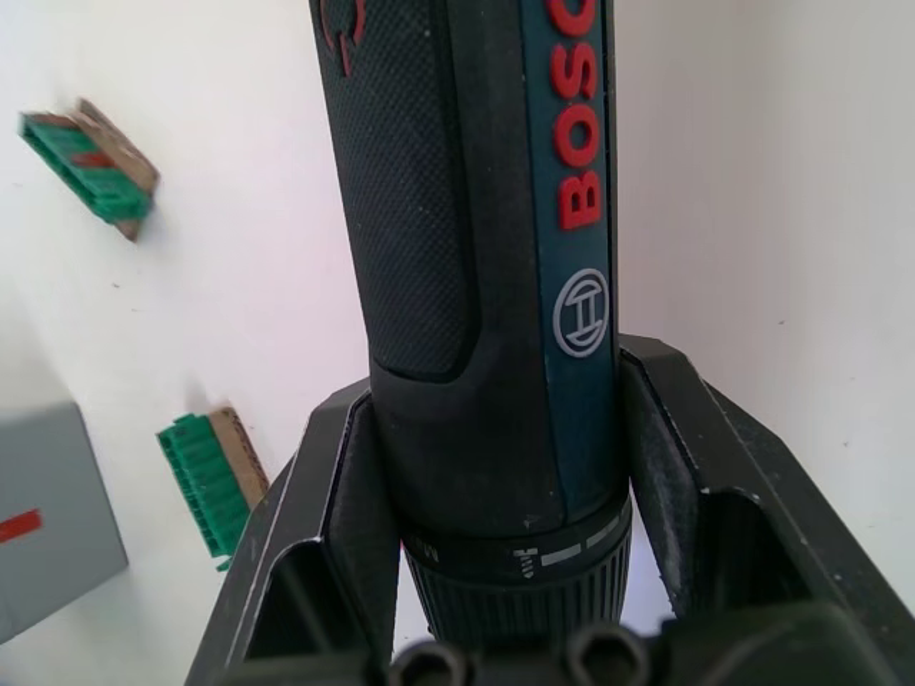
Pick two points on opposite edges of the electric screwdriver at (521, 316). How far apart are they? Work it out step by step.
True size ~ 3.3 cm
Edge pixels: (365, 323), (615, 313)
Size in the image = sqrt((615 - 365)**2 + (323 - 313)**2) = 250 px
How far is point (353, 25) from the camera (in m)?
0.060
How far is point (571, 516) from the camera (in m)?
0.075
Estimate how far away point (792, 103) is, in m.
0.092
